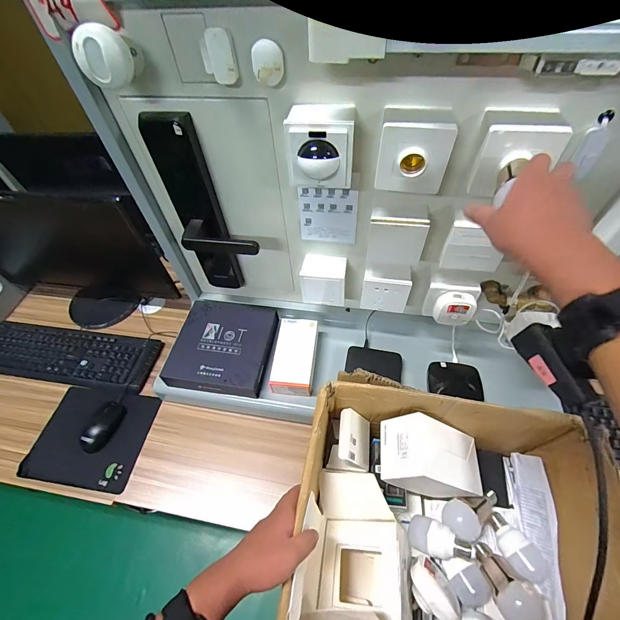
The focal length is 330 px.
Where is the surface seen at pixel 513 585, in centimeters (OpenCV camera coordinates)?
(28.3, 38.3, 45.5)

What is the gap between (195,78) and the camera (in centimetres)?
44.5

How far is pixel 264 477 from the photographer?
73.8 centimetres

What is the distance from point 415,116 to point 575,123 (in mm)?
193

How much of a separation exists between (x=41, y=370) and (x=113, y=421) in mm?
245

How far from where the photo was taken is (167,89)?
1.501 ft

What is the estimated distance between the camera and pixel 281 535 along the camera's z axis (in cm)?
38.2

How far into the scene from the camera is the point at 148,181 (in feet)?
1.963

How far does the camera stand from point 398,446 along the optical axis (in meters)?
0.510

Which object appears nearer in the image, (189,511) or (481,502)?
(481,502)

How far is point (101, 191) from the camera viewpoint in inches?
49.88

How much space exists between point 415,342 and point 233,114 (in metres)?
0.563

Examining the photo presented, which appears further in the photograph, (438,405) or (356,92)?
(438,405)

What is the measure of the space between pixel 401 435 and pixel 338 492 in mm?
136

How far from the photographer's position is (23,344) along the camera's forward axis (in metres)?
0.825

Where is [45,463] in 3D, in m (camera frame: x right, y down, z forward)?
(-0.575, 0.333, 0.709)

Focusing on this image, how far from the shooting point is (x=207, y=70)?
41.8 cm

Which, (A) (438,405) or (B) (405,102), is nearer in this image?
(B) (405,102)

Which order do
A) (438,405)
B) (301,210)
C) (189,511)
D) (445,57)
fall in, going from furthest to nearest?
(189,511) → (301,210) → (438,405) → (445,57)

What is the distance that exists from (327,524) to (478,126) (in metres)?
0.606

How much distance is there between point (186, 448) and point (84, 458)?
253 mm

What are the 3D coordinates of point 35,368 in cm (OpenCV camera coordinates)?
(-67.3, 14.2, 80.2)

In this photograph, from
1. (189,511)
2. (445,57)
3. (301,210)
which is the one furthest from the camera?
(189,511)
